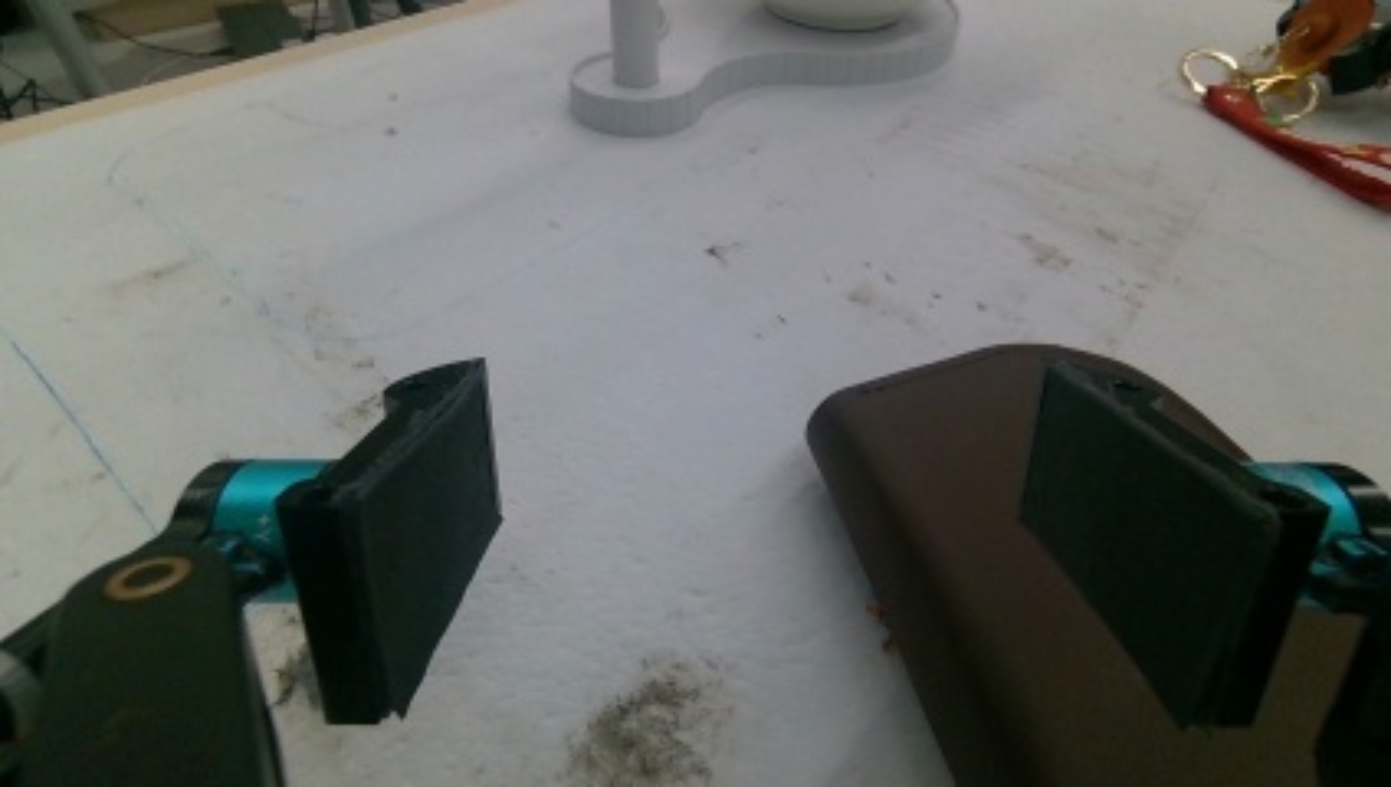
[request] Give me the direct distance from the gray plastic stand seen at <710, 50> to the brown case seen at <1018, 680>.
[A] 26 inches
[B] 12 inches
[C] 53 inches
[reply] B
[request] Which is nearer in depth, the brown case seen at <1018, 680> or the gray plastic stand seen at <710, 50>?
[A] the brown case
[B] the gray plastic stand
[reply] A
